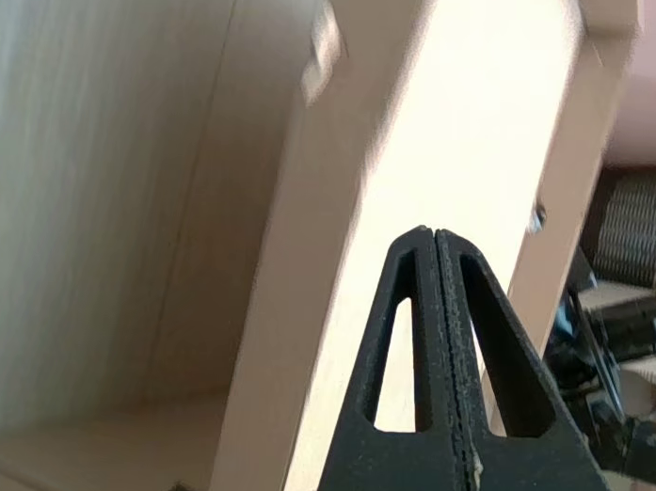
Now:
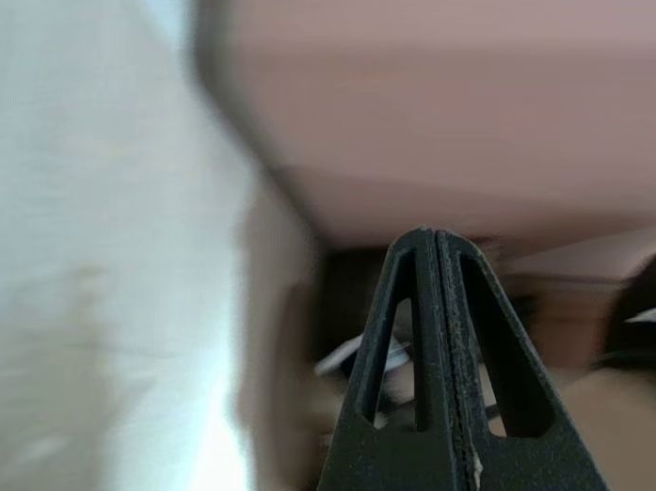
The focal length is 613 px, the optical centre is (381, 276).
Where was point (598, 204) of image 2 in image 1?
out of view
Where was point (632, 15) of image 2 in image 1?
out of view
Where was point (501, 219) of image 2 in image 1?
out of view
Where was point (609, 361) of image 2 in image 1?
out of view
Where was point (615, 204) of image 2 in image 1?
out of view
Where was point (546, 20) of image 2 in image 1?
out of view
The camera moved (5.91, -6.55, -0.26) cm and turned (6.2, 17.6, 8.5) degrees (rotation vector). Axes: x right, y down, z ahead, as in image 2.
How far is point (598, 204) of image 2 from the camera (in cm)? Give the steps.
Match in image 1: out of view, so can't triangulate
Depth by eye ≈ 98.3 cm
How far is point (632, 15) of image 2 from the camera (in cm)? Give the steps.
Match in image 1: out of view, so can't triangulate
Depth by eye ≈ 58.6 cm
